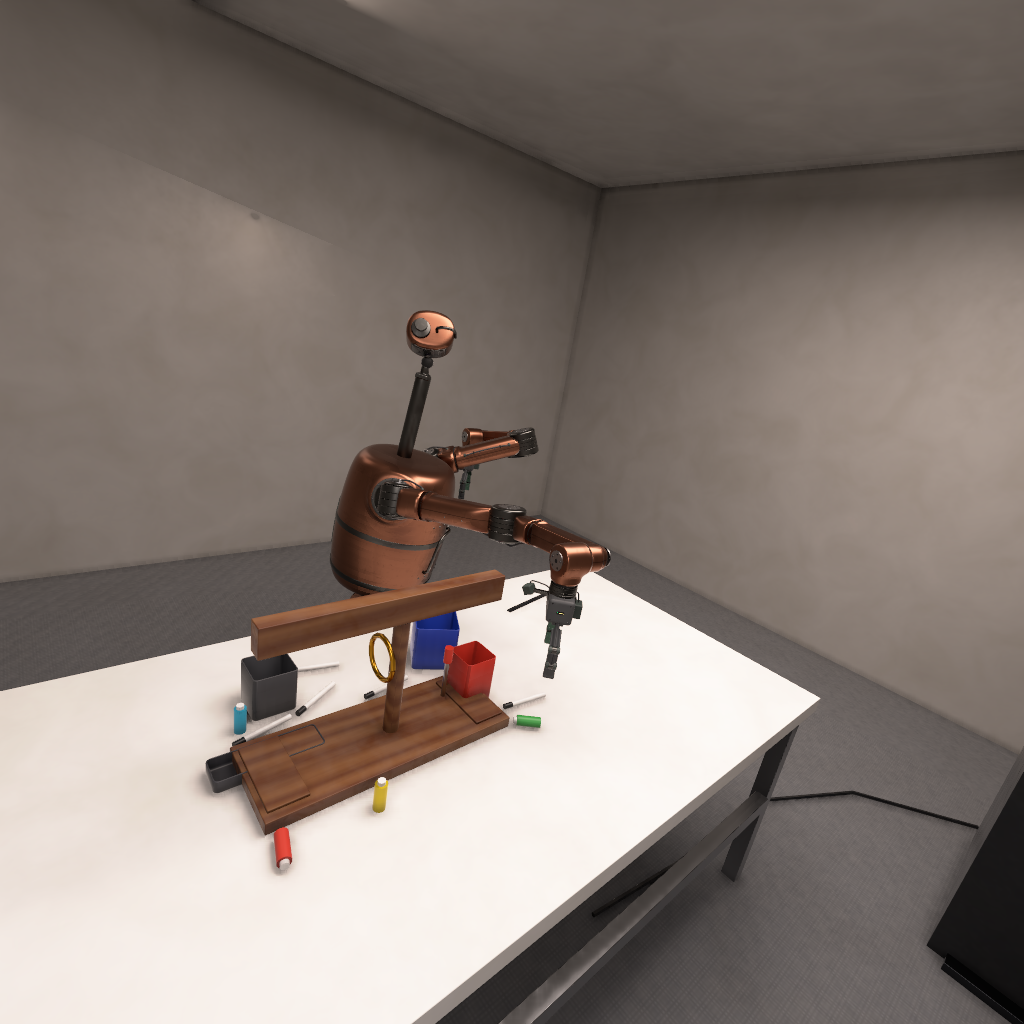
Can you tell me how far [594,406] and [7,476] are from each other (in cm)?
393.8

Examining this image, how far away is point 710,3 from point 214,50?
7.728ft

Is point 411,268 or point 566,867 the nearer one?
point 566,867

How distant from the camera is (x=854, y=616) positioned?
3.453m

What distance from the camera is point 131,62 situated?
2.570 m

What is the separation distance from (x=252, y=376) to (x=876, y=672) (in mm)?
4212

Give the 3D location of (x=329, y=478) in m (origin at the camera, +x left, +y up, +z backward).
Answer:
(1.289, 0.237, -3.912)

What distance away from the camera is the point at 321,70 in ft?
10.038

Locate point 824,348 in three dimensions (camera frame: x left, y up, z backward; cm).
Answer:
(-194.6, 101.8, -344.8)

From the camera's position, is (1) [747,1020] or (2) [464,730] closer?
(2) [464,730]

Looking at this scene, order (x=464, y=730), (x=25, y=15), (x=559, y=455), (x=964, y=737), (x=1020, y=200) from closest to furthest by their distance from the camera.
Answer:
(x=464, y=730)
(x=25, y=15)
(x=1020, y=200)
(x=964, y=737)
(x=559, y=455)

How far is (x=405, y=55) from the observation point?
282.2cm

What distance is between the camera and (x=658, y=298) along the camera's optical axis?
14.085 feet

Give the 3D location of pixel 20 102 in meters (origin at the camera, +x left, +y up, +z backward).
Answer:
(2.123, 1.769, -2.392)

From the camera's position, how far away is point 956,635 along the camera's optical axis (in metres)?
3.076

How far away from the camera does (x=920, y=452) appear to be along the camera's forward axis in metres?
3.126

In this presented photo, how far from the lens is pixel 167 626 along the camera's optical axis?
9.139 feet

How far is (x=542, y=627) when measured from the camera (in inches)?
73.58

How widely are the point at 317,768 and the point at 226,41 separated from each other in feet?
11.344

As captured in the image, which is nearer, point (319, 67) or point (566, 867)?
point (566, 867)

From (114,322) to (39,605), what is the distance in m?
1.483

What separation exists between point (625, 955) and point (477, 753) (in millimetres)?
930

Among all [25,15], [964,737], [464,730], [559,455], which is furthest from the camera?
[559,455]
